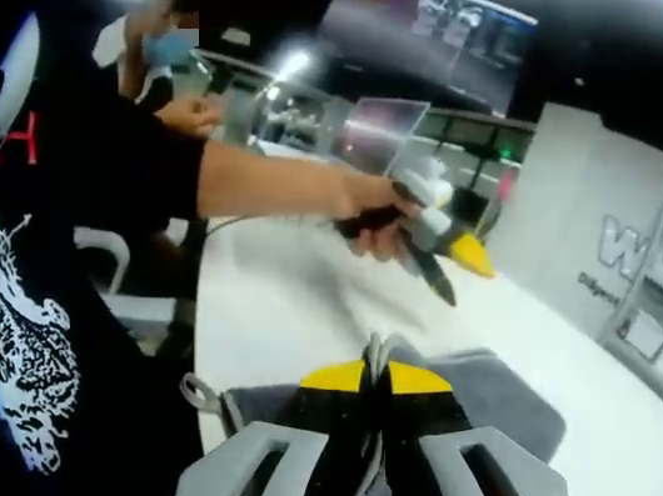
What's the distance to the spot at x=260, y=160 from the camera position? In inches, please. The spot at x=260, y=160 sits about 12.2 inches away.
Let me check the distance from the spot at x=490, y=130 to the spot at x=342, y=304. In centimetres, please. That's roughly 408.9 centimetres.
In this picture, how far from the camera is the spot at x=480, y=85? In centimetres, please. It's 47.2 centimetres away.
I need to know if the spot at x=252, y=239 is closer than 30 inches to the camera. Yes.
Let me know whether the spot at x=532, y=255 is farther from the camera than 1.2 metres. Yes.
